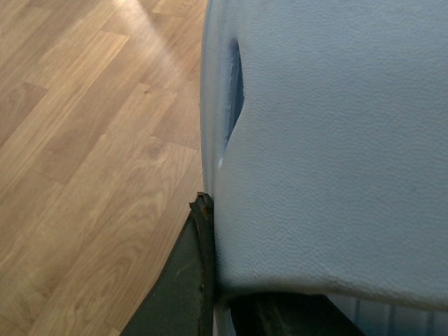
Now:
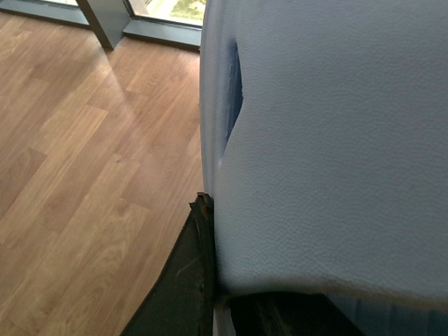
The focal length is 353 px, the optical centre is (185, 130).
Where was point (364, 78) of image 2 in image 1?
moved
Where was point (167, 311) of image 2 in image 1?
on the gripper
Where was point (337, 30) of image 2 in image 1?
moved
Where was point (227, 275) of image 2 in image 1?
on the gripper
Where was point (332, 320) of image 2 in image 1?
on the gripper
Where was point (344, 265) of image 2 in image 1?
on the gripper
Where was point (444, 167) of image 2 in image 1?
on the gripper
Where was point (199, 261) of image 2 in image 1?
on the gripper
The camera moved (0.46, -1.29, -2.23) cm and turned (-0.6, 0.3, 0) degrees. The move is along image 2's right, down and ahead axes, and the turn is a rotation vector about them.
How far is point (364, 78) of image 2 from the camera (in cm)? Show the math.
Same point in image 1: it moved, so can't triangulate
Depth ≈ 6.2 cm
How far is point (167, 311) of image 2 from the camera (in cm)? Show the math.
Same point in image 1: it moves with the camera, so can't triangulate
Depth ≈ 5.8 cm
